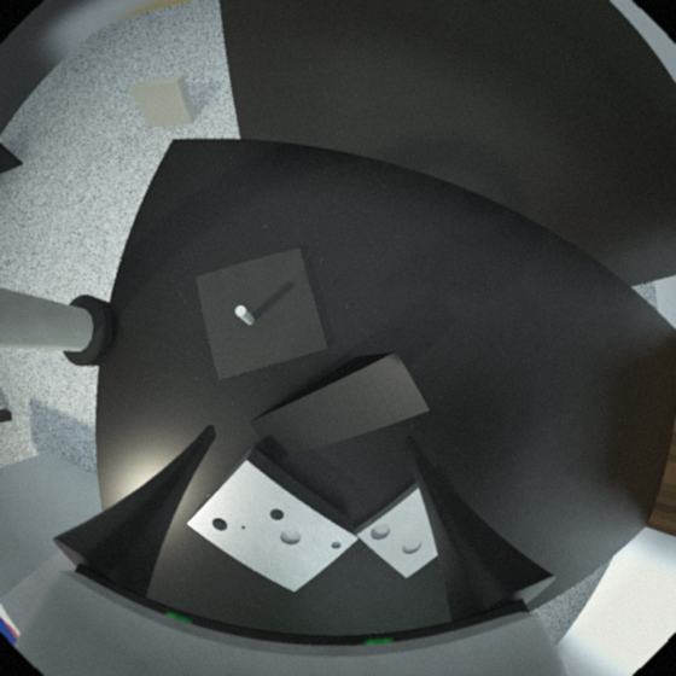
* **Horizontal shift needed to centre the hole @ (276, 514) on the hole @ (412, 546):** 18.7 cm
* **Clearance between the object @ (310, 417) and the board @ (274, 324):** 2.4 cm
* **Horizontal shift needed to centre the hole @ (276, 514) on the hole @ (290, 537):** 3.2 cm
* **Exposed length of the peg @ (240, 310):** 5.5 cm
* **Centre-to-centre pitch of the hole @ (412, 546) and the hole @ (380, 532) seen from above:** 5.7 cm
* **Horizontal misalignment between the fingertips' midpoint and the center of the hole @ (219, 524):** 16.4 cm
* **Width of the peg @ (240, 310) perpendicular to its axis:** 0.9 cm
